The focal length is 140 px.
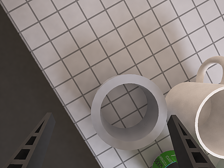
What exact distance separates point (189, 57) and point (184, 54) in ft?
0.03

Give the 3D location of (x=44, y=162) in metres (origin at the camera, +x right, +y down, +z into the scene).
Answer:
(-0.113, 0.131, 0.239)

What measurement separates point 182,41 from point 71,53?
179 mm

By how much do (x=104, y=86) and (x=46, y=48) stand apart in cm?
11.4

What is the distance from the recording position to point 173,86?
23.5 centimetres

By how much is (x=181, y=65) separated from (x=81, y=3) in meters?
0.18

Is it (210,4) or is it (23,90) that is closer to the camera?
(210,4)

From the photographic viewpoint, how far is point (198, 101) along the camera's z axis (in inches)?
6.29

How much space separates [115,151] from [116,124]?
1.75 inches

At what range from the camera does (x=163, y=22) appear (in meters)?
0.23

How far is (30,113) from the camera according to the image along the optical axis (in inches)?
10.90

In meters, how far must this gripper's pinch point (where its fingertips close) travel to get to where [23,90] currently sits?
0.25

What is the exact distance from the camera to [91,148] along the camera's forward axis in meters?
0.23

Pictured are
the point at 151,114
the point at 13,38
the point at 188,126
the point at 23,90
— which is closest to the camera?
the point at 188,126

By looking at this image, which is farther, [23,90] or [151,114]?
[23,90]

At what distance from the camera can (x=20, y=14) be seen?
0.21 m

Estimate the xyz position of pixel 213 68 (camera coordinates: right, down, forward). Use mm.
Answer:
(168, -26, 238)

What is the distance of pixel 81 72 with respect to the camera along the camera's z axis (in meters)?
0.23

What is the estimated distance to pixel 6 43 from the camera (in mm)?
336

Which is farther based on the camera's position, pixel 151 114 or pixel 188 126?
pixel 151 114

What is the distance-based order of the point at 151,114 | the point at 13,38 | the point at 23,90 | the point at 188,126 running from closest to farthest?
1. the point at 188,126
2. the point at 151,114
3. the point at 23,90
4. the point at 13,38

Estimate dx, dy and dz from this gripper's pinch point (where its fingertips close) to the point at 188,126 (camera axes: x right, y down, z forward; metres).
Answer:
(0.090, 0.018, 0.037)

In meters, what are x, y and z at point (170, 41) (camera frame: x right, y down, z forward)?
(0.094, -0.068, 0.231)

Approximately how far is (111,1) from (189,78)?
0.572 ft

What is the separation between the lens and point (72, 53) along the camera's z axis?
8.74 inches

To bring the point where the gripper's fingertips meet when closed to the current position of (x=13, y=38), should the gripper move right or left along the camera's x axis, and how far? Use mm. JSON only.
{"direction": "left", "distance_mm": 260}
